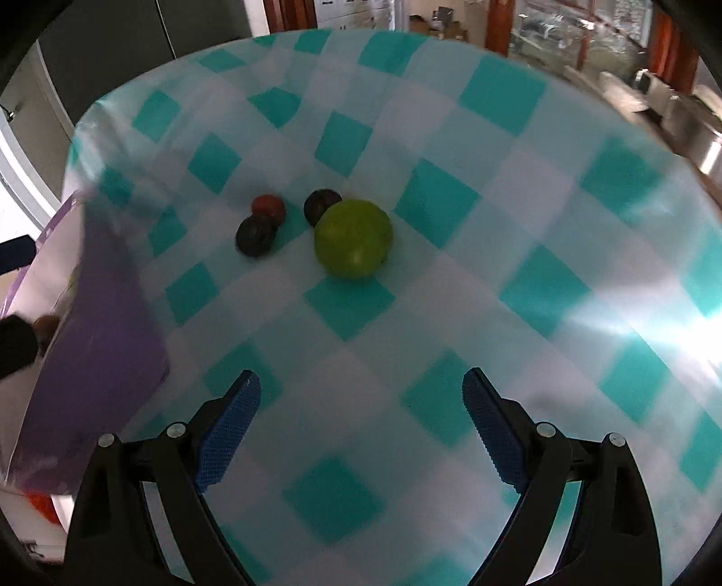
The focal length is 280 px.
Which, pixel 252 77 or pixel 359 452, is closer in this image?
pixel 359 452

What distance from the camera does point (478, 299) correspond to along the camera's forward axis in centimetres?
20.6

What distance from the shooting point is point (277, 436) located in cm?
17.7

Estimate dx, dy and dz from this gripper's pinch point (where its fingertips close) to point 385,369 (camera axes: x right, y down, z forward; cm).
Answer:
(1.5, 1.4, 6.7)

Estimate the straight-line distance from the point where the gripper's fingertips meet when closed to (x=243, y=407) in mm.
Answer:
59

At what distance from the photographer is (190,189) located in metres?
0.258

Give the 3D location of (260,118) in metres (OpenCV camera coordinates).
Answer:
(-0.111, -0.197, 0.239)

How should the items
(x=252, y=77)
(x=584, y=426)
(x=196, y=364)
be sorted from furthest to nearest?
(x=252, y=77) → (x=196, y=364) → (x=584, y=426)

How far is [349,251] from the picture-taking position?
19.5cm

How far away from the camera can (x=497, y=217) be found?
0.186 m

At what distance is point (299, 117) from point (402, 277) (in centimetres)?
21.0

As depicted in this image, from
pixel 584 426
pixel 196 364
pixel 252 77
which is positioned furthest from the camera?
pixel 252 77

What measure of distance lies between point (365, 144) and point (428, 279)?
0.134 meters

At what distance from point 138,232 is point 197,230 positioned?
0.113 meters

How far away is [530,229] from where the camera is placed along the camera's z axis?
17.4cm

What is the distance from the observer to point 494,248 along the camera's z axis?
0.194 m

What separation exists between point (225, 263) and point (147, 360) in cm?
12.1

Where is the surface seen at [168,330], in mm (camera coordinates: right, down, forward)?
(-185, 29, 216)

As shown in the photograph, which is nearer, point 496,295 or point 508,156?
point 508,156

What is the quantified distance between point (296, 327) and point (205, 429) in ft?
0.480

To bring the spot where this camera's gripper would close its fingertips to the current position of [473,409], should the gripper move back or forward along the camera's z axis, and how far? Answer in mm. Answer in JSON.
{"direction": "back", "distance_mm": 30}

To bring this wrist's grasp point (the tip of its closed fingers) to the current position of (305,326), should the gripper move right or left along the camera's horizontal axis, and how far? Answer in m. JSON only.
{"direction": "left", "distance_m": 0.047}

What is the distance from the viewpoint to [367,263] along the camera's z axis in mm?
200

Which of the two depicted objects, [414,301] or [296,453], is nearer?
[296,453]

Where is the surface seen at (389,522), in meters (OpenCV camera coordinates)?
(0.018, 0.153, 0.144)

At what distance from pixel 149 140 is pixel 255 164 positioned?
15.2 centimetres

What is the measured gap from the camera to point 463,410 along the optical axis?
0.584 feet
